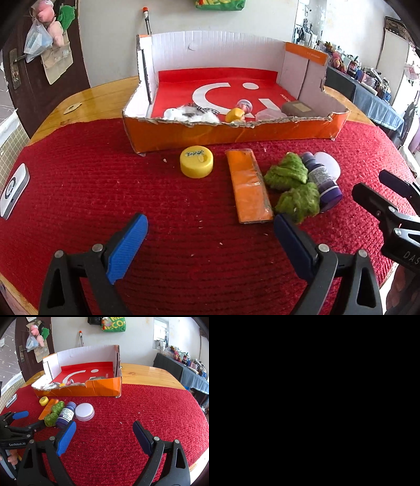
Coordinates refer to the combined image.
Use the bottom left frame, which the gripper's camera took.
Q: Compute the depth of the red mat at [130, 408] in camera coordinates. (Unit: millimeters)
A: 167 millimeters
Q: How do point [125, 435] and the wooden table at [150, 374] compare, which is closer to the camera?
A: point [125, 435]
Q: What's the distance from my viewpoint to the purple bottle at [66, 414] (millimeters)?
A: 130 millimeters
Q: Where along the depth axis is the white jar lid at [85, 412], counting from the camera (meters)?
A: 0.149 meters
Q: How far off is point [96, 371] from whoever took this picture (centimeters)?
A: 31.2 centimeters
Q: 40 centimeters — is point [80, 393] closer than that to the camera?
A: yes
